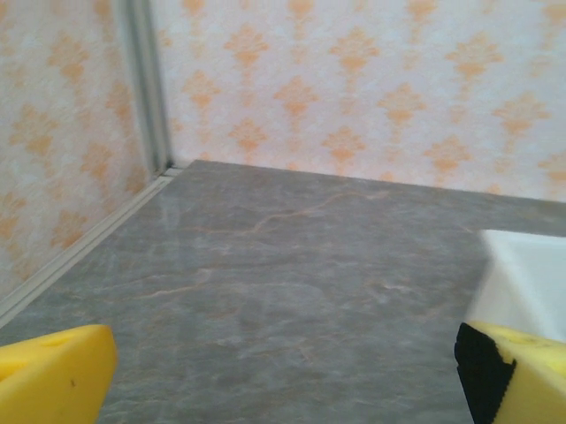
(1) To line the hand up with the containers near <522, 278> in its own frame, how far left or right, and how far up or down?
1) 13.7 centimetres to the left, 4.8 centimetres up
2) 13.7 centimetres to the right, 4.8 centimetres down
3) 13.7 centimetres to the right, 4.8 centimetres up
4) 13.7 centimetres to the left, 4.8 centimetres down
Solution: 2
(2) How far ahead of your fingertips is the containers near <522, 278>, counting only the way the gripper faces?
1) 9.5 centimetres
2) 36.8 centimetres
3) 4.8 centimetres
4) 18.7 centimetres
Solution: 1
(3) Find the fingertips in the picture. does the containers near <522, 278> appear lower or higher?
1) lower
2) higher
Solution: 2
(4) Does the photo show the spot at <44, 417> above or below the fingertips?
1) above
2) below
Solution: 2
